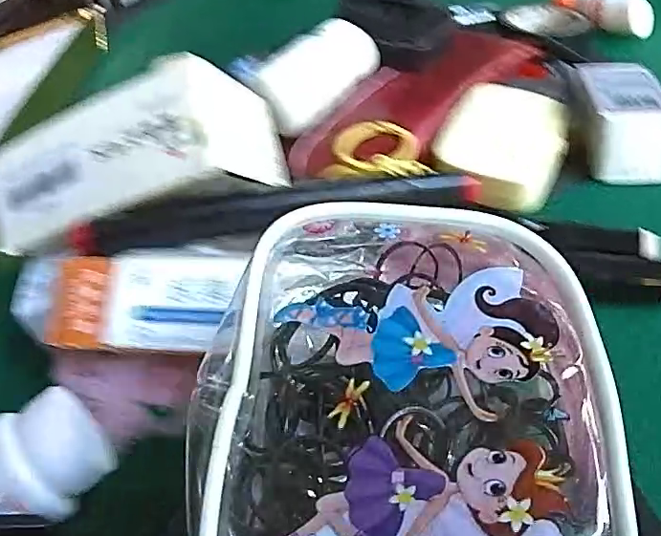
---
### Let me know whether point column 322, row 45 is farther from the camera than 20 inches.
no

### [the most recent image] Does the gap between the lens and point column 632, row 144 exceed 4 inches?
yes

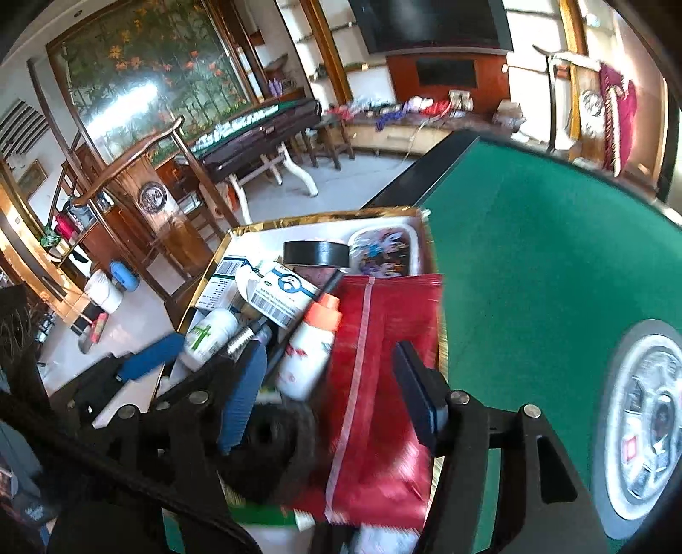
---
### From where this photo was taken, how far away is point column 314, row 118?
The distance from the camera to point column 314, row 118 is 56.0 inches.

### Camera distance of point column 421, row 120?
By my estimate, point column 421, row 120 is 64.0 inches from the camera.

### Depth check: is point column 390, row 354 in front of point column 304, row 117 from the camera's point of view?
yes

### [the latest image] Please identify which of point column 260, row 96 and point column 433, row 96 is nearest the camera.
For point column 260, row 96 versus point column 433, row 96, closer to the camera is point column 433, row 96.

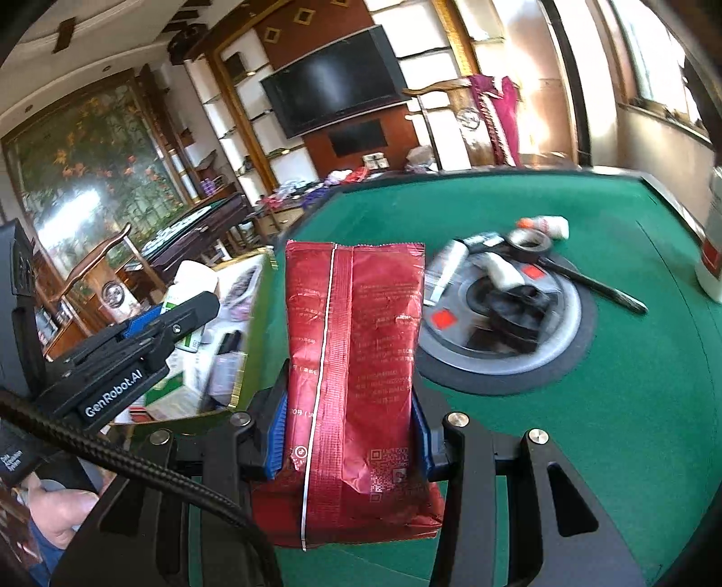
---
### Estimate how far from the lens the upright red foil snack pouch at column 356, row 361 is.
The upright red foil snack pouch at column 356, row 361 sits 4.0 inches from the camera.

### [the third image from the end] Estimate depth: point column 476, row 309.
The camera sees point column 476, row 309 at a depth of 4.2 inches.

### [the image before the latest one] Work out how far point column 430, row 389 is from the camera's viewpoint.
Point column 430, row 389 lies at roughly 3.0 inches from the camera.

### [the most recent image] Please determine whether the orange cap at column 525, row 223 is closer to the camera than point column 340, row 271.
no

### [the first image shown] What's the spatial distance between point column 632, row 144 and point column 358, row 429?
A string stretched from point column 632, row 144 to point column 358, row 429 would measure 7.7 inches.

